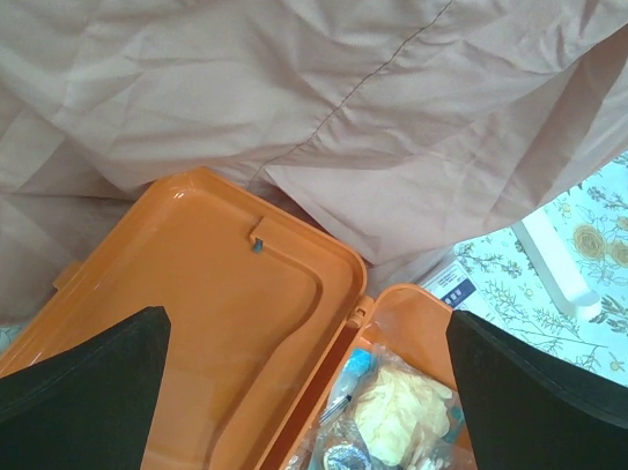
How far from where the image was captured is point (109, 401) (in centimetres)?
10.4

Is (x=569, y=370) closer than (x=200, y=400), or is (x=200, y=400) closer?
(x=569, y=370)

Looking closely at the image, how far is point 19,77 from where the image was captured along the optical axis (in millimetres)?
196

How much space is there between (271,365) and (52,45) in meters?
0.198

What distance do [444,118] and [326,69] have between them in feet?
0.229

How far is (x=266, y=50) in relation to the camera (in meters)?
0.219

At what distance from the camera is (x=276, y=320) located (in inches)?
12.38

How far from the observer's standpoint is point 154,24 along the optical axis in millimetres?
204

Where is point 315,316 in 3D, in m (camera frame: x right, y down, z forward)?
(0.001, 0.051, 0.308)

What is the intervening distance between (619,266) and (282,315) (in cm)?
39.0

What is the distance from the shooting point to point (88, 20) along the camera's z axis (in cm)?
19.2

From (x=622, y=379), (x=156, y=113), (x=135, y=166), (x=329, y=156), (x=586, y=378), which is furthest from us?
(x=622, y=379)

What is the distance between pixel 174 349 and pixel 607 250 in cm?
45.0

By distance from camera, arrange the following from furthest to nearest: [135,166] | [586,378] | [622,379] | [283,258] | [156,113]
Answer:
[622,379], [283,258], [135,166], [156,113], [586,378]

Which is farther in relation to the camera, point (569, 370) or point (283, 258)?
point (283, 258)

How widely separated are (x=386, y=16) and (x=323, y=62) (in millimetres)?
38

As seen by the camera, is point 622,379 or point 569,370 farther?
point 622,379

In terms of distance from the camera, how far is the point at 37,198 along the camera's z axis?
36.2cm

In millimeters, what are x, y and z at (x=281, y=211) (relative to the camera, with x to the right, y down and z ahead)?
(-21, -15, 328)

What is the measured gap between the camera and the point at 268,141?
0.902ft

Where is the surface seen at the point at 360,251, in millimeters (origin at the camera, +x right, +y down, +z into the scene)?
(35, 12, 374)

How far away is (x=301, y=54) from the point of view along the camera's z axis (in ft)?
0.720

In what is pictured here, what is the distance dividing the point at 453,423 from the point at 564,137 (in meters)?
0.233
